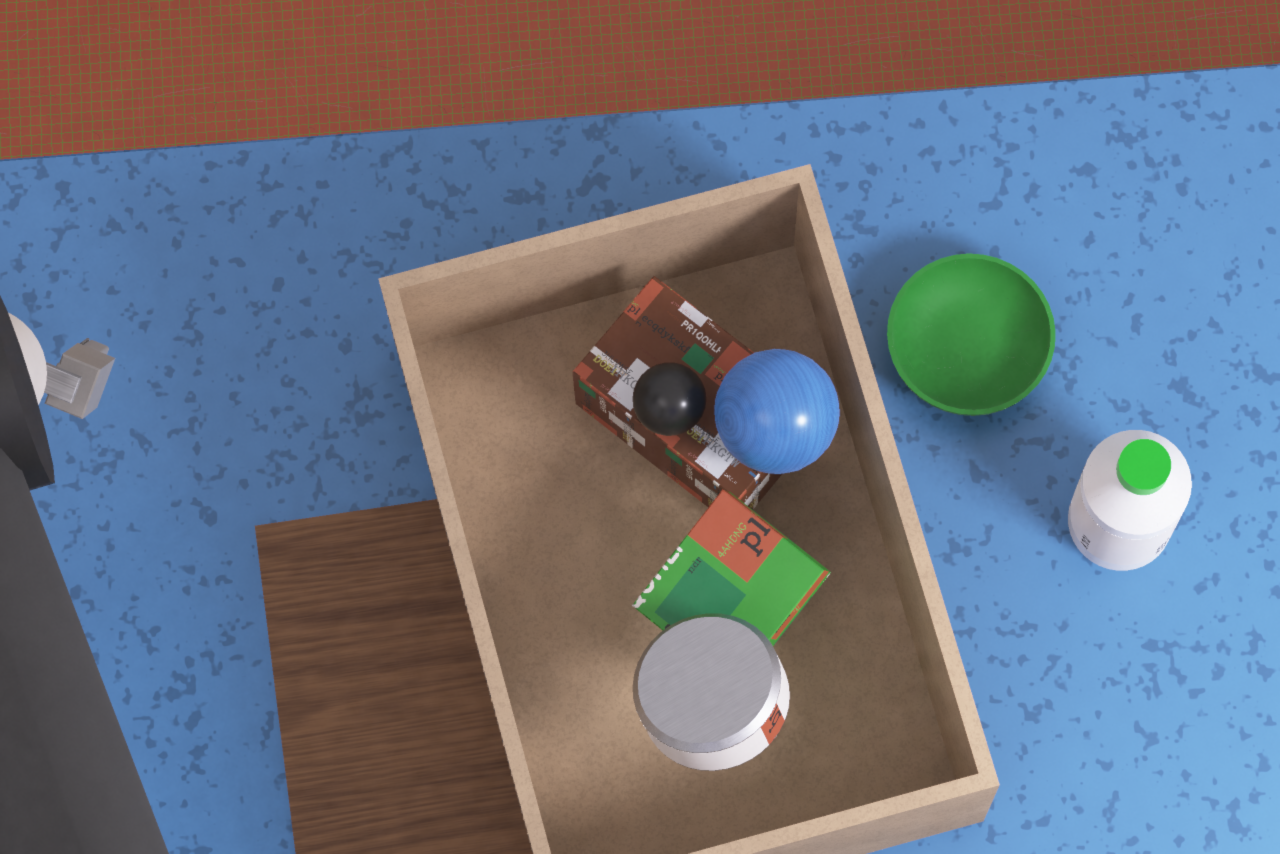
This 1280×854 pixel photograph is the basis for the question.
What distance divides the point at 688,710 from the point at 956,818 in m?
0.183

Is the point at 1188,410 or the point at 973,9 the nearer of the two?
the point at 1188,410

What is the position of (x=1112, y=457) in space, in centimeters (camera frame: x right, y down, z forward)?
(27.1, 1.8, 217.6)

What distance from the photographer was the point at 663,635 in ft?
7.026

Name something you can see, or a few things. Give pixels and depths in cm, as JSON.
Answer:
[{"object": "ball", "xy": [776, 411], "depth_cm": 214.6}]

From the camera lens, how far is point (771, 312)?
2309 millimetres

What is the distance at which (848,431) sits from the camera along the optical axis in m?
2.289

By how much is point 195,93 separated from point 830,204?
976mm

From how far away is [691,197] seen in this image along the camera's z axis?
7.238ft

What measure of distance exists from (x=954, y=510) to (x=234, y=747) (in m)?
0.452

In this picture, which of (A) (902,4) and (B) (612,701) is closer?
(B) (612,701)

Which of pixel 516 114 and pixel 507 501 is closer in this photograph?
pixel 507 501

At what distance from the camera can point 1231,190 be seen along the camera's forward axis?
2332 millimetres

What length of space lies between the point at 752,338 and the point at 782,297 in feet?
0.105

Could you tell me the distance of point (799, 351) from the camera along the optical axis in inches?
90.65

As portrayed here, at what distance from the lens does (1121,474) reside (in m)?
2.151

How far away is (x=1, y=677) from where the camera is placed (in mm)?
1744

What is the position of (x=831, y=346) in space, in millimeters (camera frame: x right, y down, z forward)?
(114, -48, 2266)
